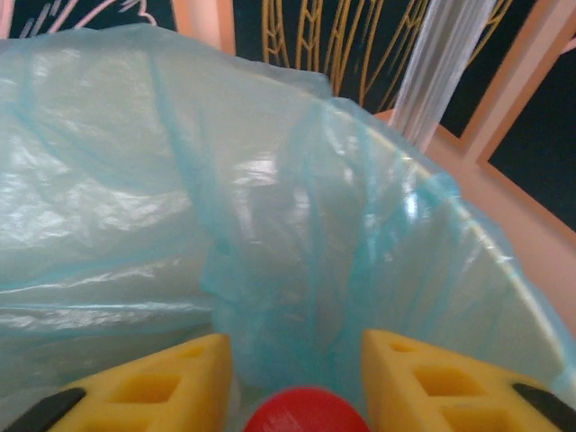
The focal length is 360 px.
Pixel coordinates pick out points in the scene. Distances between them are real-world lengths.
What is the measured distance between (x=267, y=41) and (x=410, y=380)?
0.947ft

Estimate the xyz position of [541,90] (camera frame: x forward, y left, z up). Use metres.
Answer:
(0.327, -0.236, 0.120)

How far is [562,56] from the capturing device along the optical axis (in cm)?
30.4

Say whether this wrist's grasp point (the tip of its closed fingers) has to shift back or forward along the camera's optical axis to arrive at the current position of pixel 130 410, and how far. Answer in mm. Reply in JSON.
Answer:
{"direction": "back", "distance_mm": 35}

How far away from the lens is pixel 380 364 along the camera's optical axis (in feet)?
0.246

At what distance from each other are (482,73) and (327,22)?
0.181m

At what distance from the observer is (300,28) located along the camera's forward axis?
0.297 m

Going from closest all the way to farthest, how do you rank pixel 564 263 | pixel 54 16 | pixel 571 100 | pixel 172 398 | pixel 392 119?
pixel 172 398 < pixel 54 16 < pixel 571 100 < pixel 564 263 < pixel 392 119

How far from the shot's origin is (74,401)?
2.37 inches

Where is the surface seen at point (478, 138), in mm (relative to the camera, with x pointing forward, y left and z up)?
(399, -215, 92)

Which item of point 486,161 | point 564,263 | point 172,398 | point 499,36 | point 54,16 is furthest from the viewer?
point 486,161

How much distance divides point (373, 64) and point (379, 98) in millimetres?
53

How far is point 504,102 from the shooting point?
14.15 inches

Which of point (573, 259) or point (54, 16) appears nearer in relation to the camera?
point (54, 16)

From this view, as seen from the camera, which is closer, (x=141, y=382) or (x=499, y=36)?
(x=141, y=382)

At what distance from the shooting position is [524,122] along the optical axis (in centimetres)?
35.1

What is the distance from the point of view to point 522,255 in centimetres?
39.7

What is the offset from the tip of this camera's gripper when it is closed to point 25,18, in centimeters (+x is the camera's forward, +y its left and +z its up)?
(11.0, 15.3, 15.0)

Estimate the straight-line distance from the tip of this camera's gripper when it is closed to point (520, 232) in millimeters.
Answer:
393

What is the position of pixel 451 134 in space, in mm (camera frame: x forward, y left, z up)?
(428, -198, 103)

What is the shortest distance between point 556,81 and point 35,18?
402 mm

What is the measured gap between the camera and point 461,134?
16.37 inches

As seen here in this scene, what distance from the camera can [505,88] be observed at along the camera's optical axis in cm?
35.4

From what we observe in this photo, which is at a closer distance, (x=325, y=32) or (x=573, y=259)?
(x=325, y=32)

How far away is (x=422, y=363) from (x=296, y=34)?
0.295 metres

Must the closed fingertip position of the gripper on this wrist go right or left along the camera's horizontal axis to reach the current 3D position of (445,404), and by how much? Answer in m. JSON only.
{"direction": "right", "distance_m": 0.024}

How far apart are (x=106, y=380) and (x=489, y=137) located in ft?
1.402
